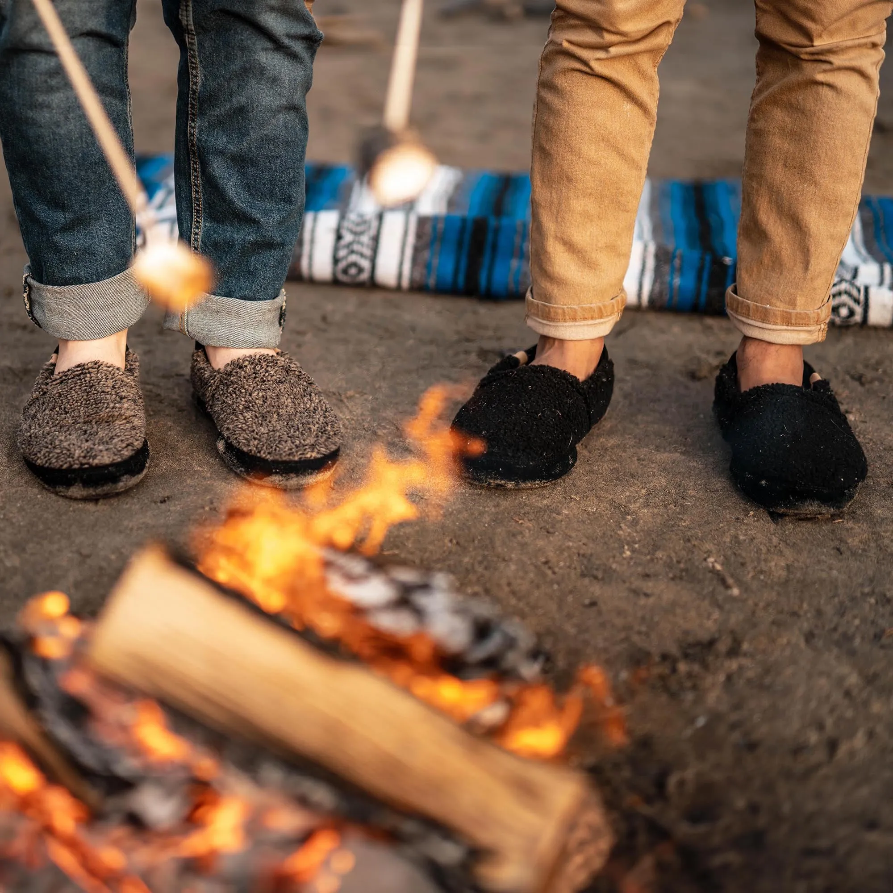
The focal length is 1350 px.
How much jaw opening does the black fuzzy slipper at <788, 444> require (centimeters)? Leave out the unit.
11.5
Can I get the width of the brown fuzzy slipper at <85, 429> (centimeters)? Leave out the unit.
10.7
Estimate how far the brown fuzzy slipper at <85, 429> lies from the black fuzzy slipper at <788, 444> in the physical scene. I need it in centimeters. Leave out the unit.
60.5
